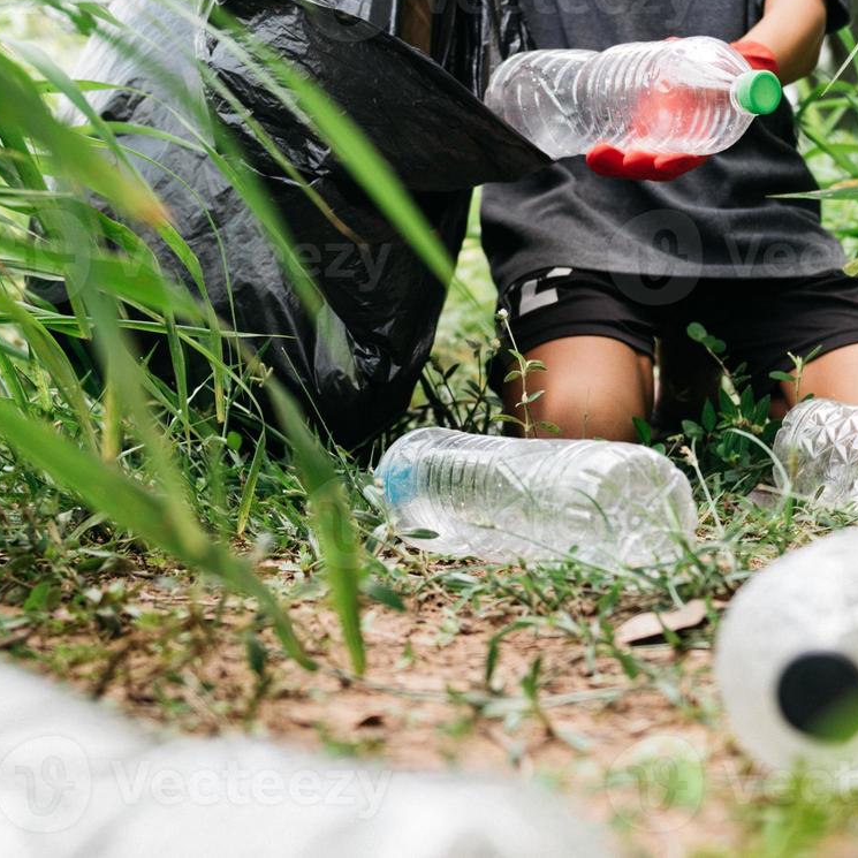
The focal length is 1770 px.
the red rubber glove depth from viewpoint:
1.47 meters
